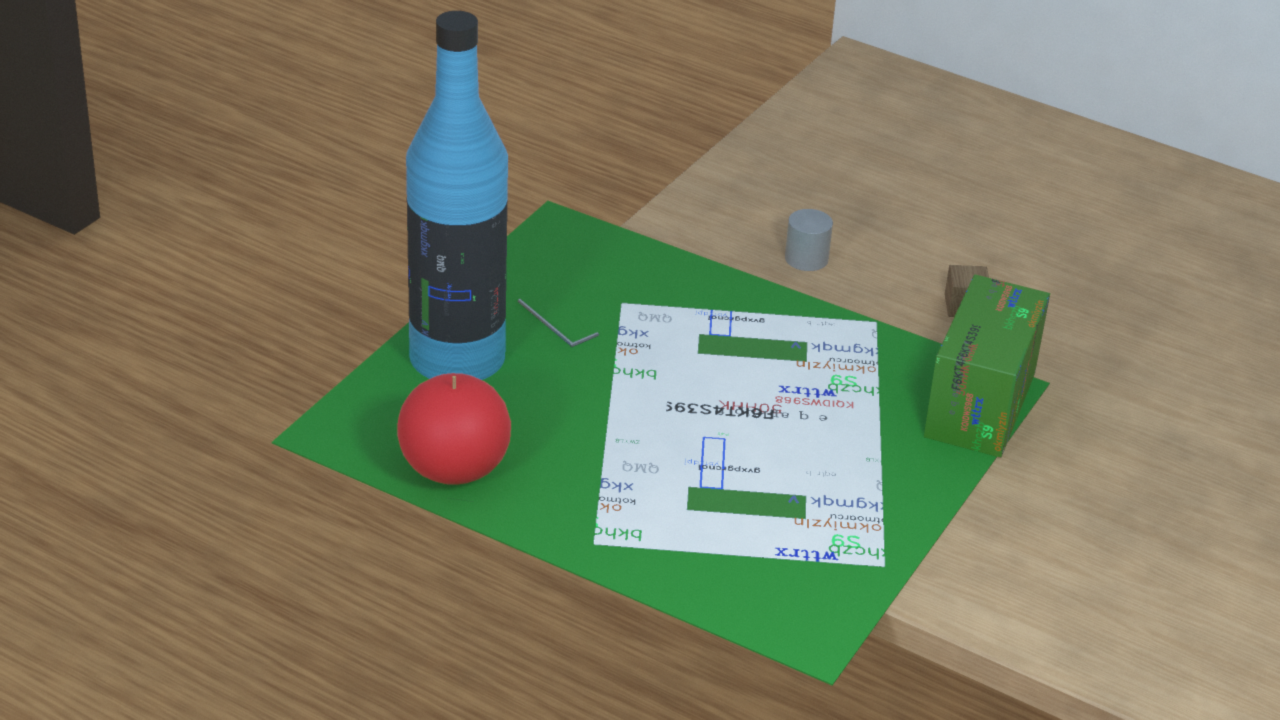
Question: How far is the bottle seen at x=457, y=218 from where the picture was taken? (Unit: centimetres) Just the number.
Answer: 170

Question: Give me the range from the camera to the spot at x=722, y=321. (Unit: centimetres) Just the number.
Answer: 188

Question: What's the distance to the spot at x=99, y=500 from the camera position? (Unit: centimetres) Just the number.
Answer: 265

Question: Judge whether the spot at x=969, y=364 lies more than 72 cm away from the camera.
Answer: yes

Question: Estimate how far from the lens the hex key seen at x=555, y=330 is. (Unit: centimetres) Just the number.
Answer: 185

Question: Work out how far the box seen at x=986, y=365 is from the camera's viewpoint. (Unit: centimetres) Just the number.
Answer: 171

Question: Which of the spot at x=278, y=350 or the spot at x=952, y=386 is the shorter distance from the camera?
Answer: spot at x=952, y=386

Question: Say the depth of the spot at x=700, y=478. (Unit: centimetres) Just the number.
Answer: 172

